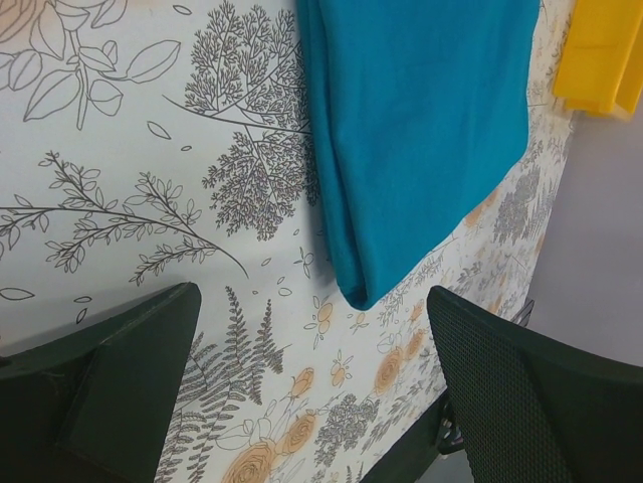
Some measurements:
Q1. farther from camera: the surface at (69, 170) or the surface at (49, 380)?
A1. The surface at (69, 170)

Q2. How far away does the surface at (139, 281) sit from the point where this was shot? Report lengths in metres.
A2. Around 0.135 m

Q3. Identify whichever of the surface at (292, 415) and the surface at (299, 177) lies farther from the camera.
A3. The surface at (292, 415)

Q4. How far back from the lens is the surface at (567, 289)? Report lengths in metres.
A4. Around 0.697 m

